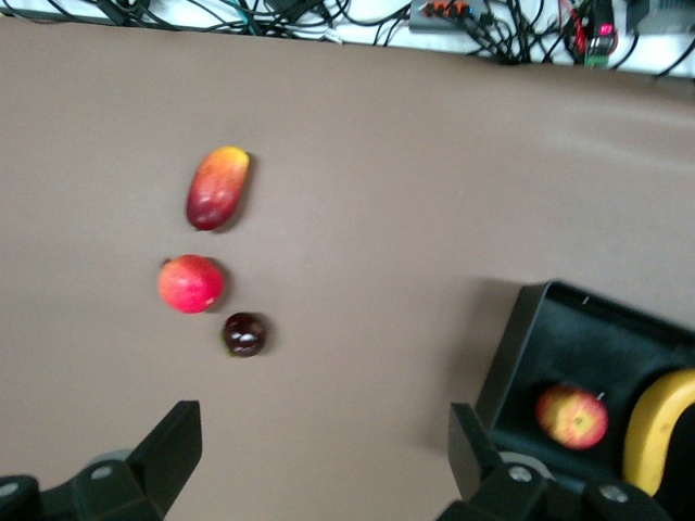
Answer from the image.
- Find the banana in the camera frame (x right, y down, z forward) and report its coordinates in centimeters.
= 39.4, 17.0, 52.3
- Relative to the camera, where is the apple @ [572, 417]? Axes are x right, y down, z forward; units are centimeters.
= 26.5, 18.2, 50.0
